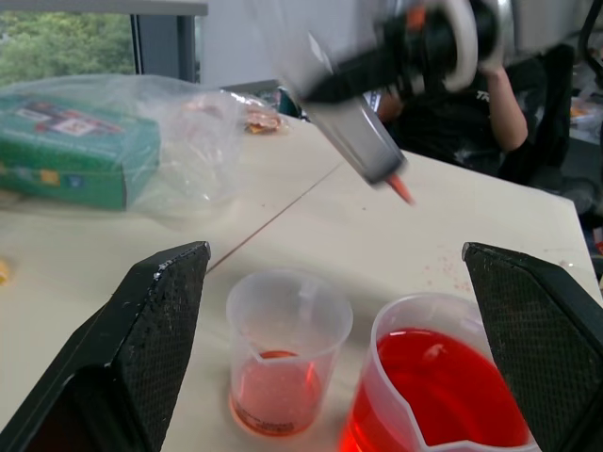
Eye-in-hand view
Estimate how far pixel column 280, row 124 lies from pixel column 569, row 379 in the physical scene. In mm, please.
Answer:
692 millimetres.
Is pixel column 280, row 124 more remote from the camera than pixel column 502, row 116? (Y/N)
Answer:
N.
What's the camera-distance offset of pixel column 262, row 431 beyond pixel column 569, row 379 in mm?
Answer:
170 millimetres.
